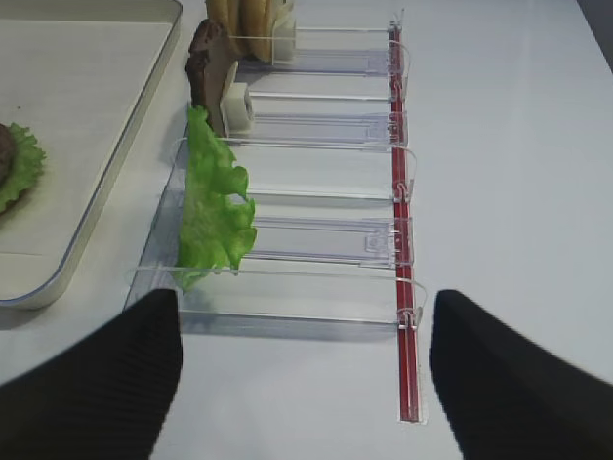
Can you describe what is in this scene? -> A clear rack with several slots stands on a pale surface, holding a leafy piece, a brown slab and some tan pieces towards its far end. A pale tray with more food-like items is partly visible on the left. Two dark, blurry gripper fingers show at the bottom.
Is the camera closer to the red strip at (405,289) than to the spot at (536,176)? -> yes
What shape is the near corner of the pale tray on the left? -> The near corner of the tray is rounded.
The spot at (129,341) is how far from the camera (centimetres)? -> 9.2
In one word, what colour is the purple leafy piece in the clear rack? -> Green
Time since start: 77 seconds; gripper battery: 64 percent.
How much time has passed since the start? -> 77 seconds have passed since the start.
